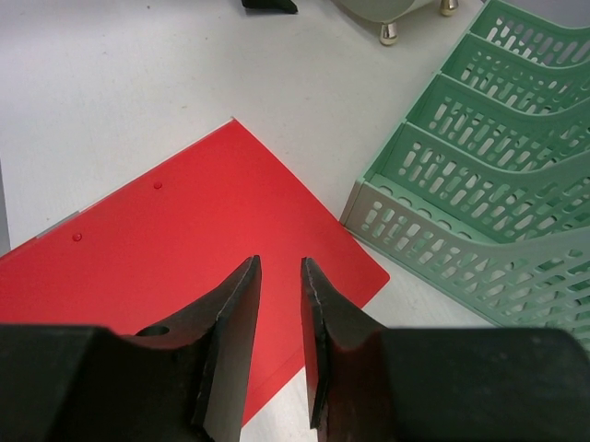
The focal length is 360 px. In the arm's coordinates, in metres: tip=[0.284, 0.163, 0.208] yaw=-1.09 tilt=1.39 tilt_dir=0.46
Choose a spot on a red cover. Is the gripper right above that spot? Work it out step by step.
Red cover: pixel (162, 239)
Spot straight below the gripper: (268, 347)
Gap right in the image ≈ -0.103 m
Gap up in the image ≈ 0.094 m
Image right, in the arm's axes = (cos(yaw), sin(yaw)) = (cos(-1.09), sin(-1.09)) = (0.462, -0.887)
Image up, in the arm's axes = (-sin(yaw), cos(yaw)) = (0.887, 0.462)
Move = gap right * image right + gap up * image up = -0.103 * (0.462, -0.887) + 0.094 * (0.887, 0.462) = (0.036, 0.135) m
Target = tip + move = (0.284, 0.163) + (0.036, 0.135) = (0.320, 0.298) m
Length of the move = sqrt(0.036^2 + 0.135^2) = 0.140 m
Lined up (within 0.02 m)? 0.140 >= 0.02, so no
